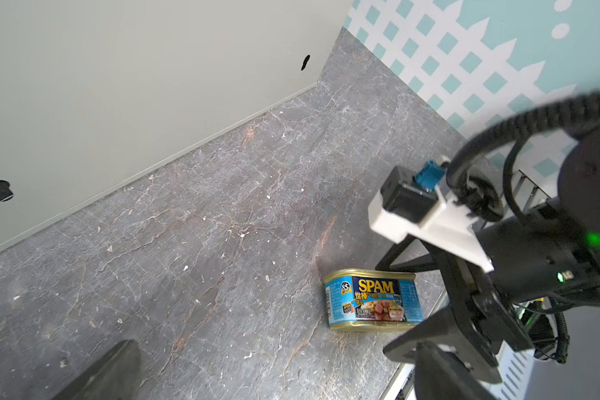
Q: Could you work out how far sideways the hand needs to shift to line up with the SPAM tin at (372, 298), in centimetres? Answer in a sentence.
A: The arm's lateral step to align the jaws with the SPAM tin at (372, 298) is 10.2cm to the right.
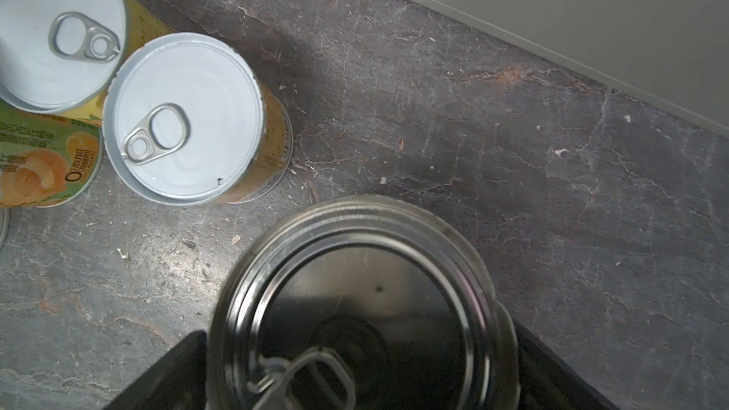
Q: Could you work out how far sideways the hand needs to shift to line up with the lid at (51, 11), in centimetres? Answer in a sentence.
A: The arm's lateral step to align the jaws with the lid at (51, 11) is 14.4cm to the left.
